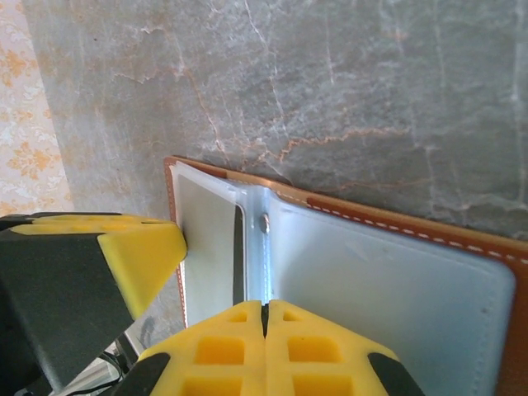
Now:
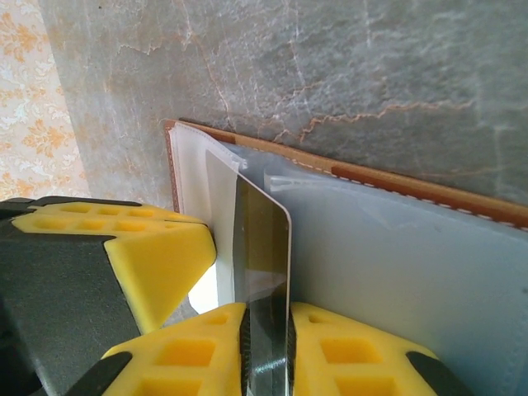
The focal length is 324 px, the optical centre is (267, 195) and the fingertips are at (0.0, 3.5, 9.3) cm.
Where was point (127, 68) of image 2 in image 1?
[120, 94]
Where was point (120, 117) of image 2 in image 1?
[112, 140]
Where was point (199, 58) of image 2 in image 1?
[190, 89]
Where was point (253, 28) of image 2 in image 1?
[239, 65]
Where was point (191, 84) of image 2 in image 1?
[183, 110]
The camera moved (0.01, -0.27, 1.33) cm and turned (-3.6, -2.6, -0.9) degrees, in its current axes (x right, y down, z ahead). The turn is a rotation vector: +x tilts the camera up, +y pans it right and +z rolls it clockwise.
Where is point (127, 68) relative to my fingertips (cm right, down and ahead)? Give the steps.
Same point in image 1: (120, 94)
Lens distortion: small
Without the rotation = (120, 94) rotated by (3.6, 2.6, 0.9) degrees = (136, 71)
Disparity in x = 136 - 127 = 9 px, too small to triangulate
Estimated depth ≈ 18.3 cm
Right of the camera ≈ -8.0 cm
Down from the camera ≈ -7.3 cm
From the fingertips = (right, down, depth) - fingertips = (-8.0, -7.3, 18.3) - (0.0, 3.5, 9.3) = (-8.0, -10.8, 9.0) cm
Between the fingers? no
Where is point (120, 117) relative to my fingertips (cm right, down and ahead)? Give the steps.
Same point in image 1: (112, 140)
Lens distortion: small
Without the rotation = (112, 140) rotated by (3.6, 2.6, 0.9) degrees = (129, 118)
Disparity in x = 129 - 120 = 9 px, too small to triangulate
Estimated depth ≈ 22.3 cm
Right of the camera = (x - centre x) * depth / focal length = (120 - 267) * 22.3 / 324 = -10.1 cm
Down from the camera = (y - centre y) * depth / focal length = (117 - 195) * 22.3 / 324 = -5.4 cm
From the fingertips = (right, down, depth) - fingertips = (-10.1, -5.4, 22.3) - (0.0, 3.5, 9.3) = (-10.1, -8.9, 13.0) cm
Between the fingers? no
